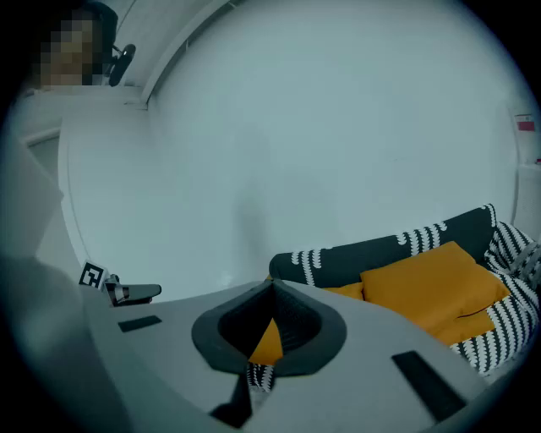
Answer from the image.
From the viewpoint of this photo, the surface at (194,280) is 121.9 centimetres away.
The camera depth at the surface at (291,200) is 68.6 centimetres.
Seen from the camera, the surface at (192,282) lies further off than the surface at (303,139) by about 68.1 centimetres.
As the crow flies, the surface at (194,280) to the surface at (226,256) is 59.3 centimetres.
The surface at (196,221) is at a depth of 111.0 centimetres.
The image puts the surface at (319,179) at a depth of 58.8 centimetres.
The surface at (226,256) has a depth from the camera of 109.0 centimetres.
